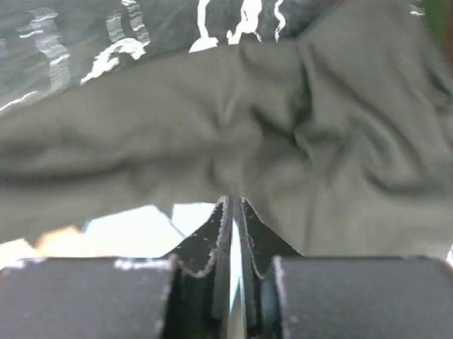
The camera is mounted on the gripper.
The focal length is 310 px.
From the fingertips, the distance to the fabric at column 341, row 126 comes to 103 mm.
